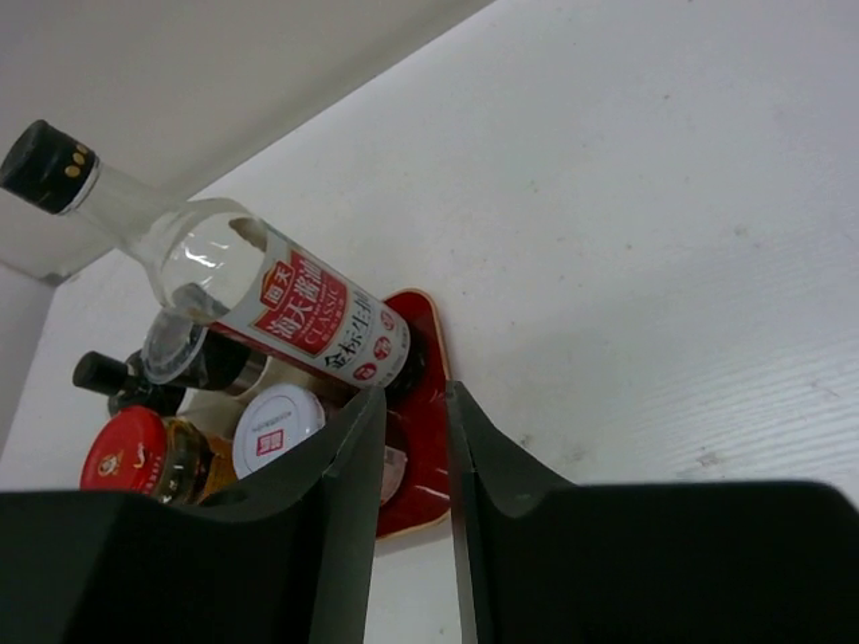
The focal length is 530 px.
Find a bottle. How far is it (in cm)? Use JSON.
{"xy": [219, 267], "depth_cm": 24.9}
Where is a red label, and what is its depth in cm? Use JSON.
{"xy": [302, 298], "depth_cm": 27.7}
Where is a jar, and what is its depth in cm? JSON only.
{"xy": [150, 455], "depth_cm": 27.8}
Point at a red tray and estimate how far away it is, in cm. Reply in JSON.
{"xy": [419, 506], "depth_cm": 32.7}
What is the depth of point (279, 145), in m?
0.61
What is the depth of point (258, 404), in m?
0.31
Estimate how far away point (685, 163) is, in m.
0.33
